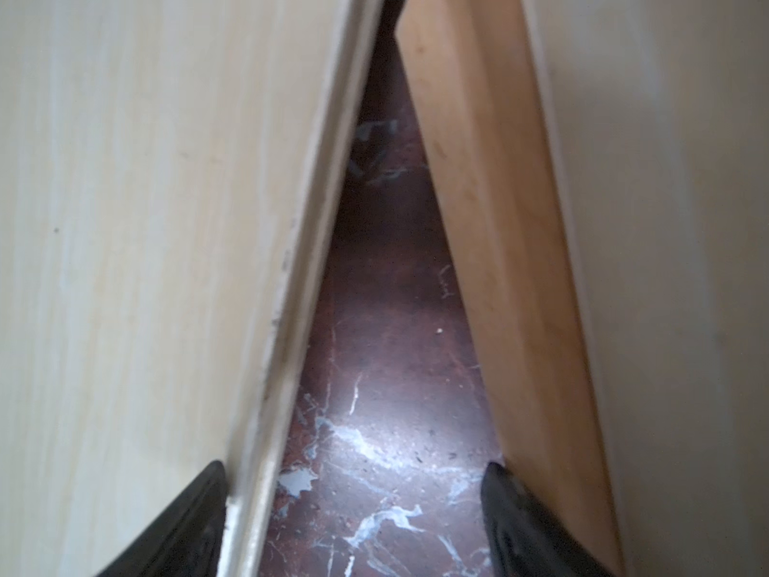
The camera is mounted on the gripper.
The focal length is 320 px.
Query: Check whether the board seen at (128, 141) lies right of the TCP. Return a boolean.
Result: false
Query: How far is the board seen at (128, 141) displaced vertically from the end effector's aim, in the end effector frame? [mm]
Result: up 82 mm
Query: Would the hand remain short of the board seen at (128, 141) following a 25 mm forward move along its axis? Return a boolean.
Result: true
